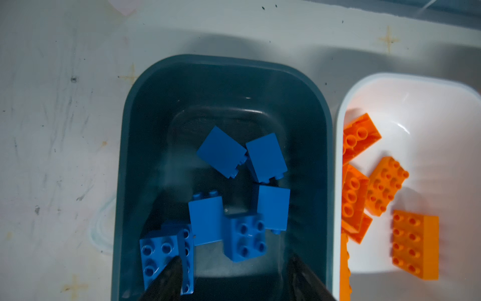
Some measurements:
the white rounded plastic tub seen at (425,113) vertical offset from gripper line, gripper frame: 5 centimetres up
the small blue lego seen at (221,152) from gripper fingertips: 9 centimetres
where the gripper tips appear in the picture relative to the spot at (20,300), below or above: above
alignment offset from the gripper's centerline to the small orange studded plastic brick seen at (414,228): 20 centimetres right / 6 centimetres down
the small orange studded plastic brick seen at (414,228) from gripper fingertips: 23 centimetres
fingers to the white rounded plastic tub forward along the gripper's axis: 12 centimetres
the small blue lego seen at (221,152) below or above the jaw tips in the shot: above
